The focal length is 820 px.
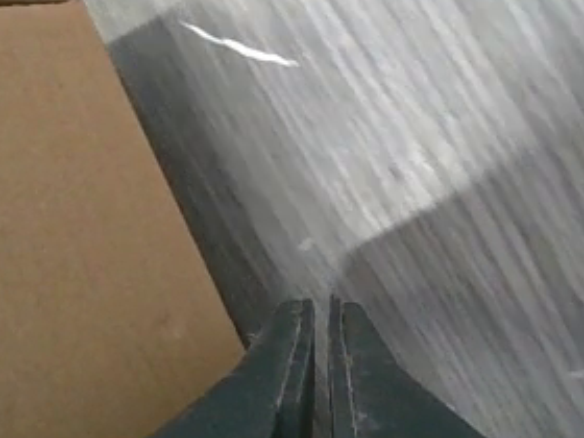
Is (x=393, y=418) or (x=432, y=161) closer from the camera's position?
(x=393, y=418)

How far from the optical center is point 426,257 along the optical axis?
0.157m

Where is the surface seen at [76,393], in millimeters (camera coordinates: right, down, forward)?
(-33, 27, 126)

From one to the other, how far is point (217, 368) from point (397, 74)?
0.064m

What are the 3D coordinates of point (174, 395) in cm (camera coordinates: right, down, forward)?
(-2.0, 3.0, 14.1)

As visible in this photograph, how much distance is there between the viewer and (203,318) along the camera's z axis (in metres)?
0.152

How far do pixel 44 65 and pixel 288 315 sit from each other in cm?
6.0

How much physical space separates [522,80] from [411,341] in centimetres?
5.5

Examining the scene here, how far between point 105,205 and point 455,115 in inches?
2.54

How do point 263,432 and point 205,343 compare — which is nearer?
point 263,432

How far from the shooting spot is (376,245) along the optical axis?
0.161m

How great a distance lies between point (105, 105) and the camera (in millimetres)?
151

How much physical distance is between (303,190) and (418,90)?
0.031 m

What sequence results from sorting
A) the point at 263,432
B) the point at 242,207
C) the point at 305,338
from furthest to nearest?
the point at 242,207
the point at 305,338
the point at 263,432

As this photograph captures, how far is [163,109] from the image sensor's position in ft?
0.567

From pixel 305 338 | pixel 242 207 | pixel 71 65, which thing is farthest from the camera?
pixel 242 207

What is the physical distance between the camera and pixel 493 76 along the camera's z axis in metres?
0.145

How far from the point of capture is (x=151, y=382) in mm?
138

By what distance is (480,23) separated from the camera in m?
0.144

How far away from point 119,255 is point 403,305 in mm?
56

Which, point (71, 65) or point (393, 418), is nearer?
point (393, 418)

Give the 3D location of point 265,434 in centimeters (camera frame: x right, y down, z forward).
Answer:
(-0.3, 2.2, 8.5)

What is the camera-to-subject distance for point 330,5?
0.504 feet
